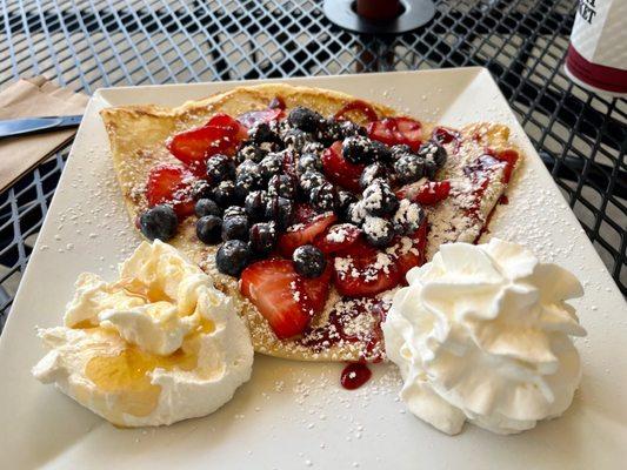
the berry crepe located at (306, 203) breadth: 18.4 cm
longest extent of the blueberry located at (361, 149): 2.0 cm
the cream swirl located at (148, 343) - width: 9.1 cm
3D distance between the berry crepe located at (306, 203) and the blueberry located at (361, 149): 4.1 cm
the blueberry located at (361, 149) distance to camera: 46.0 cm
